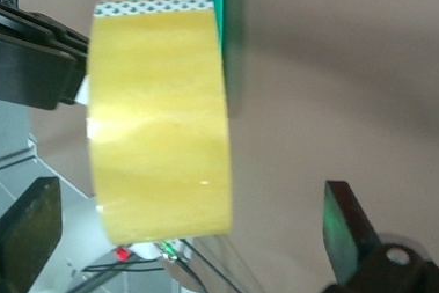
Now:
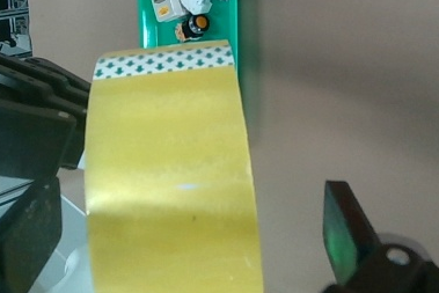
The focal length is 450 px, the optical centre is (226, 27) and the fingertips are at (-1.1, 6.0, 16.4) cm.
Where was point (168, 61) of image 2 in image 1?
[158, 5]
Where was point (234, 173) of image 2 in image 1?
[210, 91]
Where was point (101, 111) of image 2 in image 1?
[101, 41]
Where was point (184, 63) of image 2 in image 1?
[171, 6]
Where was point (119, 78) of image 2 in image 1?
[116, 16]
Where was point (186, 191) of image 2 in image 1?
[171, 103]
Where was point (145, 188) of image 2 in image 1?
[137, 101]
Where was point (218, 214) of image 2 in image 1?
[194, 125]
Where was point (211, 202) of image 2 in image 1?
[191, 112]
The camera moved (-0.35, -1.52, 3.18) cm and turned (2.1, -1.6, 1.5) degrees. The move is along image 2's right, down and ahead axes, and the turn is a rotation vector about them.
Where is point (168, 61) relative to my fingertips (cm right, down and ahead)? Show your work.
In image 1: (158, 5)
Lens distortion: small
Without the rotation = (158, 5) rotated by (-2.1, 1.6, -1.5) degrees = (171, 23)
Parallax in y = 23 - 61 = -38 px
Pixels from centre = 23 - 27 = -4 px
Depth = (focal length * move down - pixels from centre * move ahead) / parallax = (450 * (-1.52) - (-4) * 3.18) / (-38) = (-684 - (-12.72)) / (-38) = -671.28 / (-38) = 17.7 cm
Right of the camera = (x - centre x) * depth / focal length = (168 - 226) * 17.7 / 450 = -2.3 cm
Down from the camera = (y - centre y) * depth / focal length = (61 - 27) * 17.7 / 450 = 1.3 cm
Offset = (right, down, depth) - fingertips = (-2.3, 1.3, 17.7) - (-1.1, 6.0, 16.4) = (-1.2, -4.7, 1.3) cm
Is that point where the fingertips would close? no
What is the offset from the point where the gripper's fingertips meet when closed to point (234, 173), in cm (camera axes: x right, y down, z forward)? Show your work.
In image 1: (210, 91)
Lens distortion: small
Without the rotation = (210, 91) rotated by (-2.1, 1.6, -1.5) degrees = (224, 108)
Parallax in y = 108 - 173 = -65 px
Pixels from centre = 108 - 27 = 81 px
Depth = (focal length * move down - pixels from centre * move ahead) / parallax = (450 * (-1.52) - 81 * 3.18) / (-65) = (-684 - 257.58) / (-65) = -941.58 / (-65) = 14.5 cm
Right of the camera = (x - centre x) * depth / focal length = (234 - 226) * 14.5 / 450 = 0.3 cm
Down from the camera = (y - centre y) * depth / focal length = (173 - 27) * 14.5 / 450 = 4.7 cm
Offset = (right, down, depth) - fingertips = (0.3, 4.7, 14.5) - (-1.1, 6.0, 16.4) = (1.4, -1.3, -1.9) cm
Is that point where the fingertips would close? maybe
